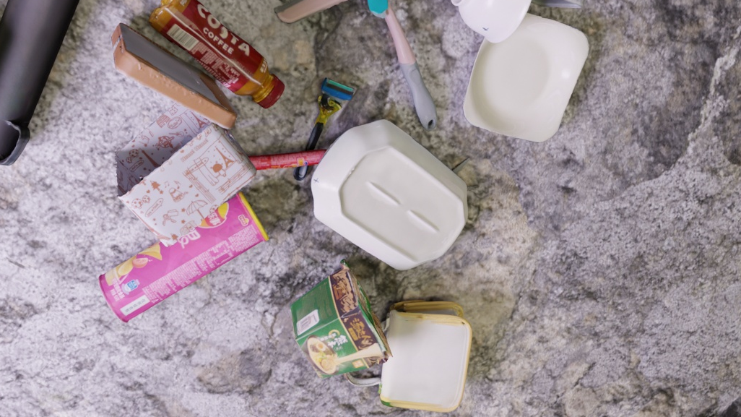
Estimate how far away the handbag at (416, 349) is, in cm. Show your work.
Opposite edges: (346, 375), (466, 375)
True size across the line of sight ~ 18.0 cm
Size in pixels = 466 - 346 = 120 px
Focal length ~ 660 px
Distance from the camera = focal length * true size / size in pixels = 660 * 18.0 / 120 = 99.0 cm
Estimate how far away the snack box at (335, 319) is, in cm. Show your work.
Opposite edges: (323, 280), (368, 368)
True size across the line of sight ~ 13.6 cm
Size in pixels = sqrt((368 - 323)**2 + (368 - 280)**2) = 99 px
Distance from the camera = focal length * true size / size in pixels = 660 * 13.6 / 99 = 90.7 cm
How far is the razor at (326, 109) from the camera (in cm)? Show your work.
Opposite edges: (338, 82), (300, 181)
True size across the line of sight ~ 13.7 cm
Size in pixels = sqrt((338 - 300)**2 + (181 - 82)**2) = 106 px
Distance from the camera = focal length * true size / size in pixels = 660 * 13.7 / 106 = 85.3 cm
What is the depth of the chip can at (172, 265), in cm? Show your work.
Opposite edges: (106, 302), (255, 215)
True size across the line of sight ~ 21.8 cm
Size in pixels = sqrt((255 - 106)**2 + (302 - 215)**2) = 173 px
Distance from the camera = focal length * true size / size in pixels = 660 * 21.8 / 173 = 83.2 cm
